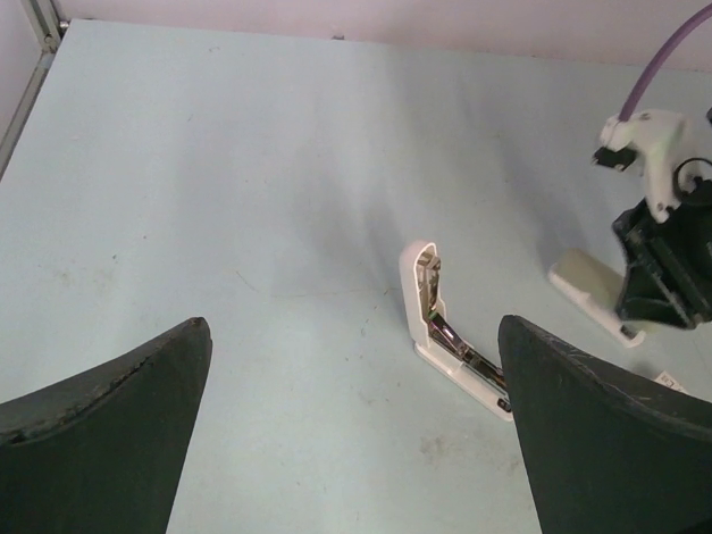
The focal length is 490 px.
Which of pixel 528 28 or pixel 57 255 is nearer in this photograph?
pixel 57 255

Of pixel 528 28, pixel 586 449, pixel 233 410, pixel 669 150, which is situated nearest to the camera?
pixel 586 449

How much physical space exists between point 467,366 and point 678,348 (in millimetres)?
231

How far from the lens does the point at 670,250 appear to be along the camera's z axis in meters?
0.34

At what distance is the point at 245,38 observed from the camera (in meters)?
0.63

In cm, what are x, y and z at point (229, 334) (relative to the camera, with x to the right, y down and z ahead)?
(-10.7, 5.7, 41.5)

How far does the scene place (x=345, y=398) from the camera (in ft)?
1.30

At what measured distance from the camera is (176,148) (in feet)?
1.70

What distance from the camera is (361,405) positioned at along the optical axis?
39.6 centimetres

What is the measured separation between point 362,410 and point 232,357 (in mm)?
116

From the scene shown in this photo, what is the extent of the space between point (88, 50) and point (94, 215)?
10.08 inches

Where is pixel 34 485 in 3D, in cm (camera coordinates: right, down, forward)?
(-4.5, 3.1, 6.8)

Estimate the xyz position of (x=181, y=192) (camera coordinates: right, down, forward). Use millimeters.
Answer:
(-174, -74, 488)

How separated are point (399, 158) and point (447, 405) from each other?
281mm

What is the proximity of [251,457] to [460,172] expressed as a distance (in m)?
0.37

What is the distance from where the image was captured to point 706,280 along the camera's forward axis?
1.105ft

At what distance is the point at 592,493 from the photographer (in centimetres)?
8.9

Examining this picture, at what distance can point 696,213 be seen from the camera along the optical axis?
0.33m

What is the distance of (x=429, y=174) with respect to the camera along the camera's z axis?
54.5 centimetres

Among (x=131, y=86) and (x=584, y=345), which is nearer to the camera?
(x=584, y=345)

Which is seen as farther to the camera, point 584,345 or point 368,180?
point 368,180

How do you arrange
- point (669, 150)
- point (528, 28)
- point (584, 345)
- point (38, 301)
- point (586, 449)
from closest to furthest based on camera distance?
point (586, 449)
point (669, 150)
point (38, 301)
point (584, 345)
point (528, 28)

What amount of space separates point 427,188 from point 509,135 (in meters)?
0.15
